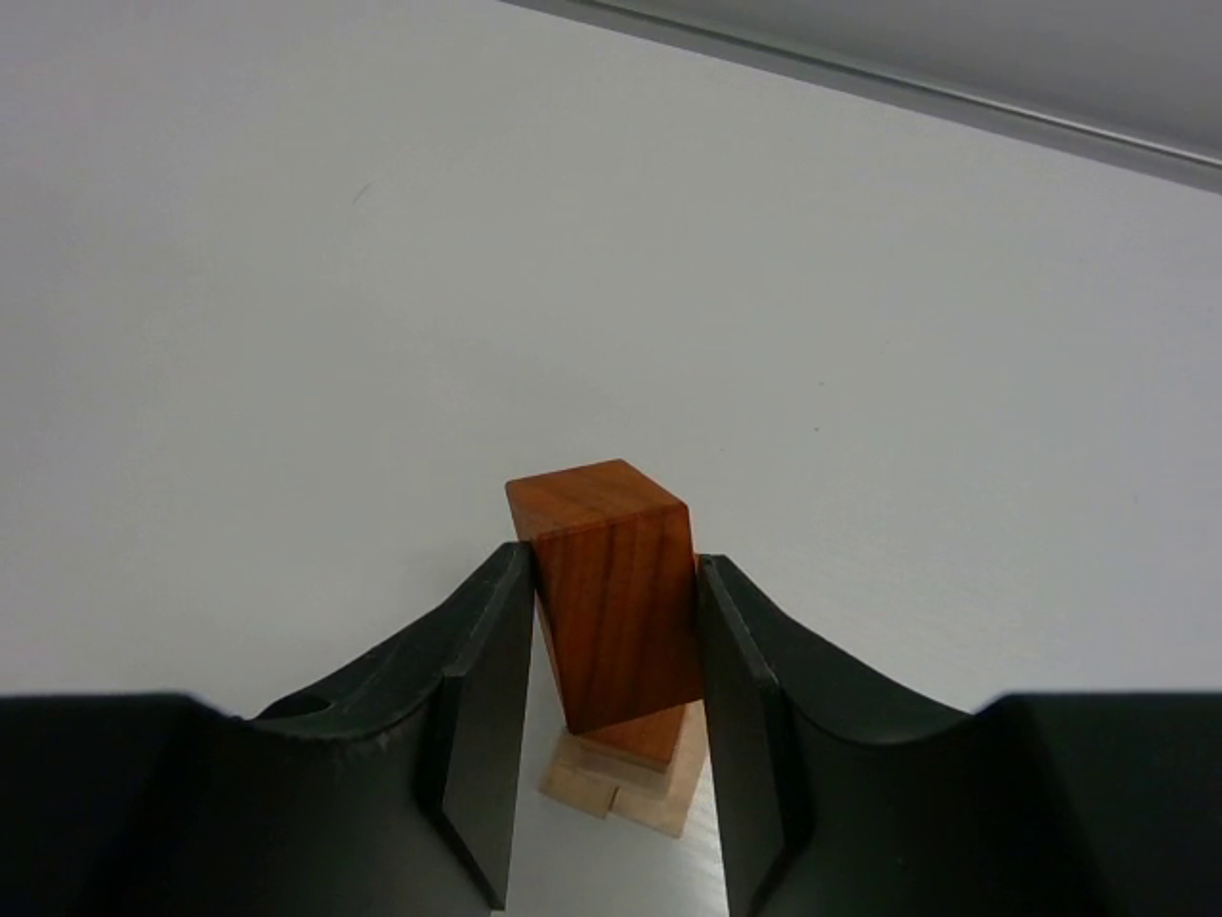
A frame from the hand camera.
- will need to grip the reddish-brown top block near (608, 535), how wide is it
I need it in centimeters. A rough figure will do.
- Approximately 3 centimeters.
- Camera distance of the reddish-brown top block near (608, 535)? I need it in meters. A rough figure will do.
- Approximately 0.14 meters.
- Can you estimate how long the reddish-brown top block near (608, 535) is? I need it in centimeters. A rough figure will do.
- 5 centimeters.
